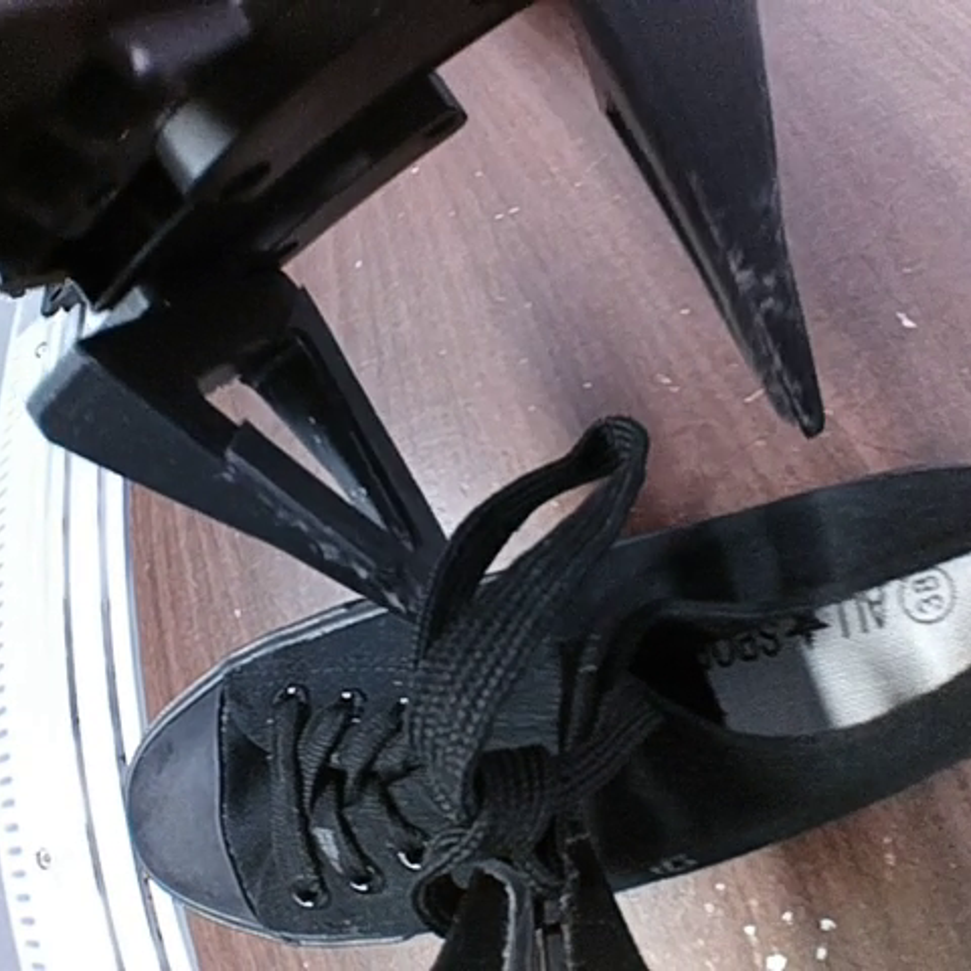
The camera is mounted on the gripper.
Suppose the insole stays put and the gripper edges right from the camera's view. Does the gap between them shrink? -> yes
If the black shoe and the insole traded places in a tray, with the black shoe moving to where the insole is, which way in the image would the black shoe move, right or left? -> right
